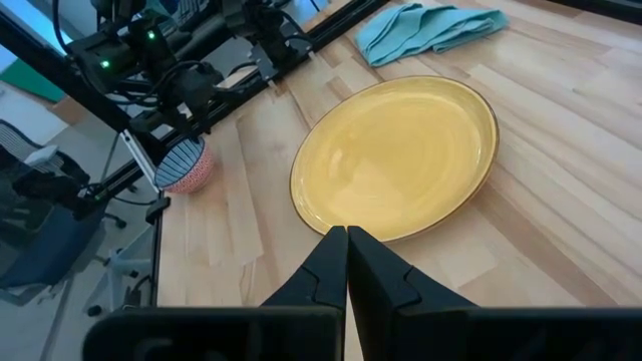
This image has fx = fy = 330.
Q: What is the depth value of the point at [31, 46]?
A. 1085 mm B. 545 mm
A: B.
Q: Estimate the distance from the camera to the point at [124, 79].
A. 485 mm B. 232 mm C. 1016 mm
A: A.
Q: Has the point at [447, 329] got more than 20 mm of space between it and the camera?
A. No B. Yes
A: B.
